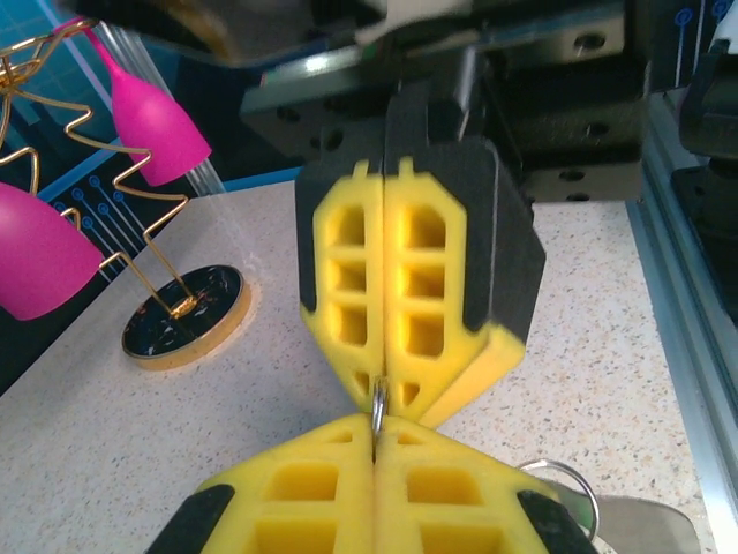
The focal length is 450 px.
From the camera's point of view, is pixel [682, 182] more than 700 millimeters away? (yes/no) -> No
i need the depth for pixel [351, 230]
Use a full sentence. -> The camera depth at pixel [351, 230] is 112 millimeters.
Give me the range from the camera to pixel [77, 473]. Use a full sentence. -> From the viewpoint of this photo, pixel [77, 473] is 405 millimeters away.
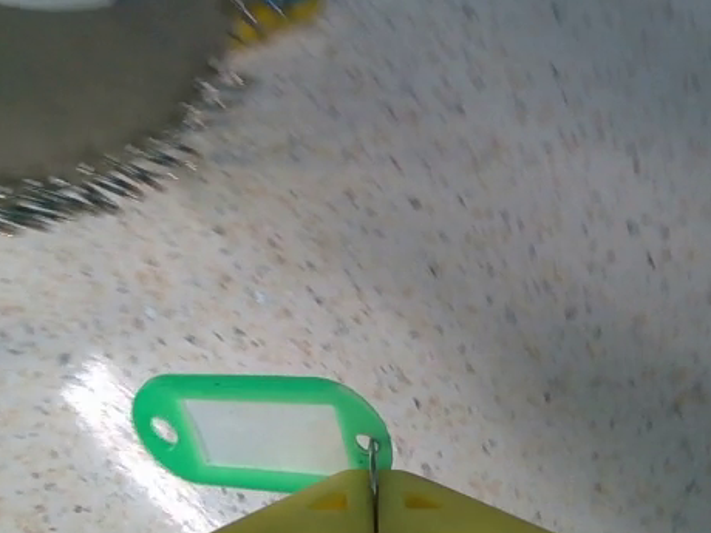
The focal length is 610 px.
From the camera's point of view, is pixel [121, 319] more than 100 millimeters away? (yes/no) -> Yes
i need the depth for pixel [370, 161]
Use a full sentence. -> The camera depth at pixel [370, 161] is 214 millimeters.
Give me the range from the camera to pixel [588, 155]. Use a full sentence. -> From the viewpoint of this photo, pixel [588, 155] is 200 millimeters away.
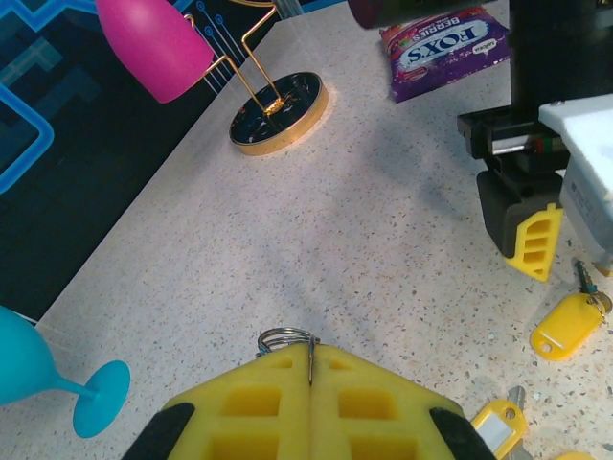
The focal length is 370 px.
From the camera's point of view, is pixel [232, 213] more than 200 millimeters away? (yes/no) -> Yes
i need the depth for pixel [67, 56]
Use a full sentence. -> The camera depth at pixel [67, 56] is 538 millimeters.
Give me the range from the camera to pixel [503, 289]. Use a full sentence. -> From the viewpoint of this photo, pixel [503, 289] is 257 millimeters away.
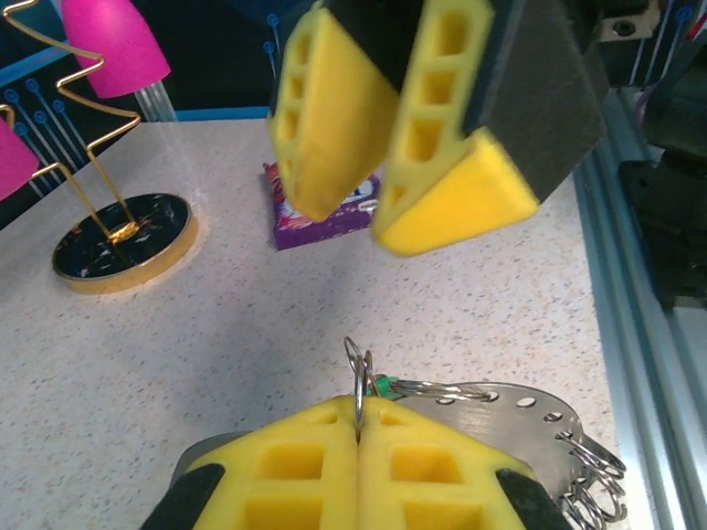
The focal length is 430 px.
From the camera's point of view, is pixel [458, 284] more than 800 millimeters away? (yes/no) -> No
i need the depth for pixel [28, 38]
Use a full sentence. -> The camera depth at pixel [28, 38] is 594 millimeters.
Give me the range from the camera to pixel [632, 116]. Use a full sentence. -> From the viewpoint of this photo, pixel [632, 116] is 536 millimeters away.
